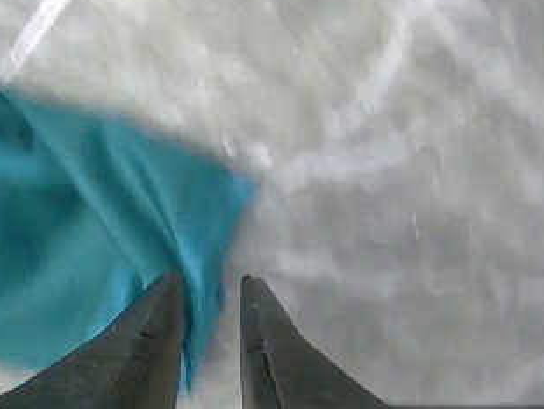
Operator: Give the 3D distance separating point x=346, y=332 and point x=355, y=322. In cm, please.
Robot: 0.5 centimeters
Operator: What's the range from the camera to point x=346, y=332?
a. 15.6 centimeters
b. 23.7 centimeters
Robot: b
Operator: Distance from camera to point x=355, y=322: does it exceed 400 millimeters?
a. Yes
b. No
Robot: b
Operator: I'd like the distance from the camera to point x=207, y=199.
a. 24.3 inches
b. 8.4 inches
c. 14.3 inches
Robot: b
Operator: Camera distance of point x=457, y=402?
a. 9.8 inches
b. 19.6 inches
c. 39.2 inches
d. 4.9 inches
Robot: a
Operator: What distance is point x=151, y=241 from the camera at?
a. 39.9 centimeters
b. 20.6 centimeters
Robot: b
